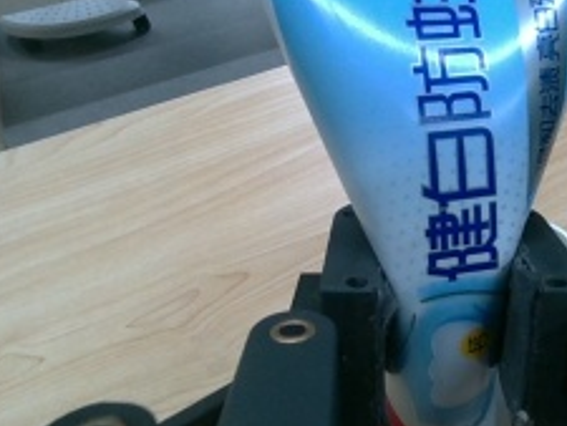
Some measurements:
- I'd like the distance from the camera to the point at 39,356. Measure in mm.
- 275 mm
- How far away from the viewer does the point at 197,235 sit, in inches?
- 12.5 in
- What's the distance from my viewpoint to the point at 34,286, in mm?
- 309 mm
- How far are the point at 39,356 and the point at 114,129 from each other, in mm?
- 182 mm
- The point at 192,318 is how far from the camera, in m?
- 0.276 m
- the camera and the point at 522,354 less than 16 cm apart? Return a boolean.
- True
